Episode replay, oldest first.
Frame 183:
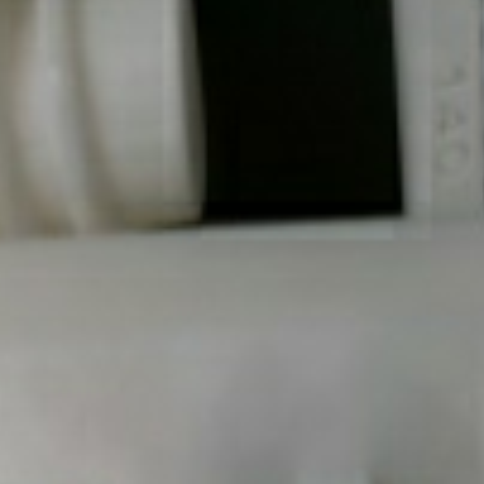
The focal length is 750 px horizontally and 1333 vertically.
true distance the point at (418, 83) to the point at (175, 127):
0.043 m
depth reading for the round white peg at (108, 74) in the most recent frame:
0.092 m
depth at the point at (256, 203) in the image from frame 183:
0.133 m
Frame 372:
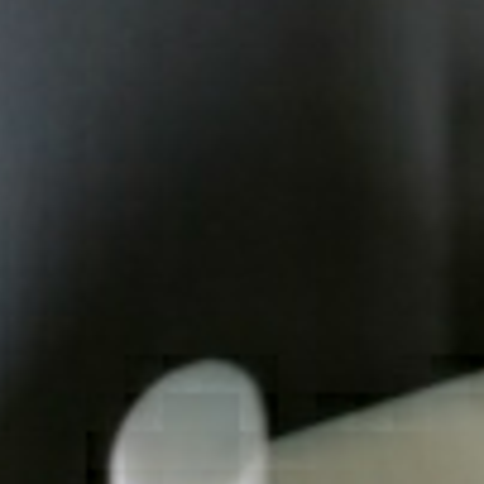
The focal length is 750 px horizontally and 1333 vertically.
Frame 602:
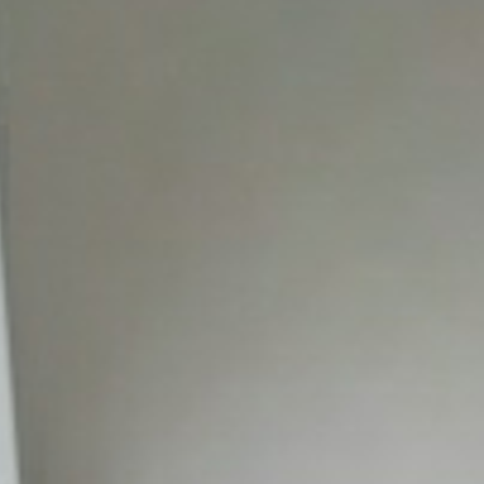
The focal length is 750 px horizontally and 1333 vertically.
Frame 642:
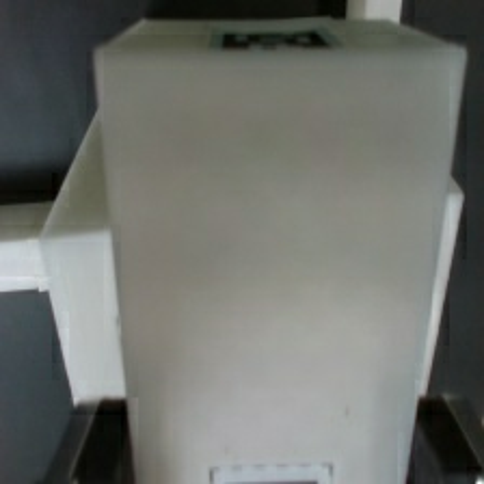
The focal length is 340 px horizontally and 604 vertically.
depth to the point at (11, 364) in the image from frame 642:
0.263 m
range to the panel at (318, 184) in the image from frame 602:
0.066 m
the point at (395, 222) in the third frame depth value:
0.066 m
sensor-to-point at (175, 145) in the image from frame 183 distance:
0.092 m
